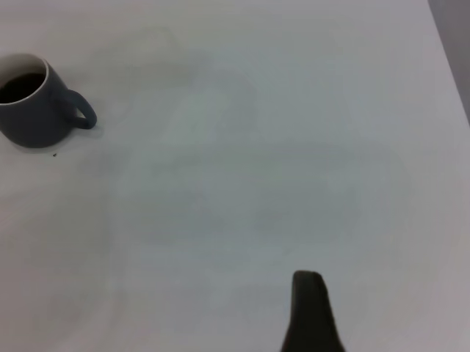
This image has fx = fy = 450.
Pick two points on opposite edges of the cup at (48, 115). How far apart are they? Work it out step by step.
Real size ≈ 10.5 cm
Opposite edges: (48, 64), (48, 146)
Size in the image = 146 − 64 = 82 px
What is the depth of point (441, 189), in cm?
52.9
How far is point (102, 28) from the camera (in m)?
0.674
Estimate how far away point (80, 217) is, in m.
0.518
